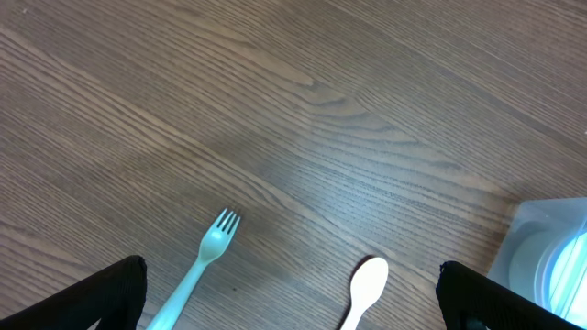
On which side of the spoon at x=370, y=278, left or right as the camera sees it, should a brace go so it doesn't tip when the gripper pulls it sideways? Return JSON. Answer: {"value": "left"}
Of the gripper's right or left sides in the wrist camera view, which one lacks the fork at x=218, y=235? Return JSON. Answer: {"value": "right"}
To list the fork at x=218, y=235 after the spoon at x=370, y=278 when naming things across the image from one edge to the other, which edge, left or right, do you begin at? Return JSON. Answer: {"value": "right"}
